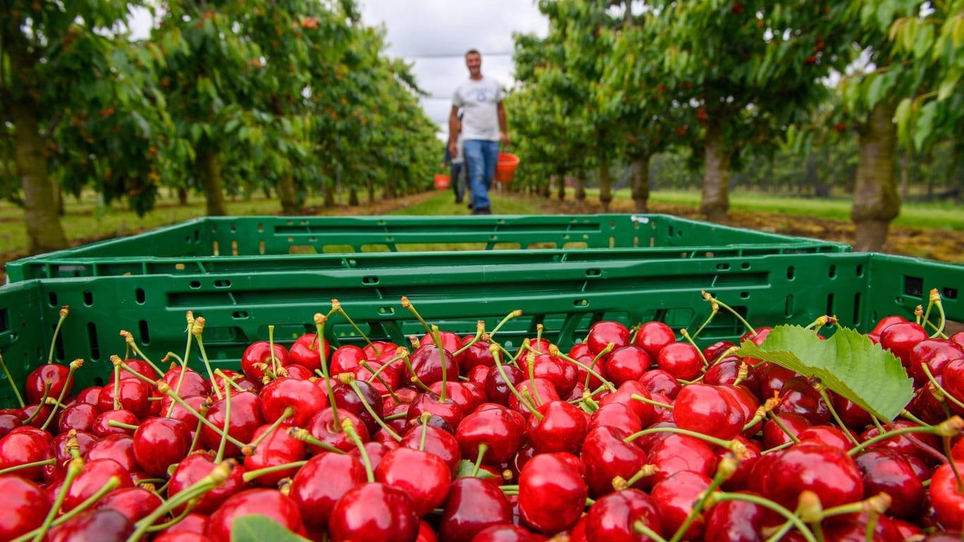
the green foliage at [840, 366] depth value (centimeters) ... 27.0
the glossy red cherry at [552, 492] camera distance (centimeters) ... 21.7
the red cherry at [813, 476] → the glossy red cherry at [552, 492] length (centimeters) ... 7.7
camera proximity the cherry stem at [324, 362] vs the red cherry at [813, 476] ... red cherry
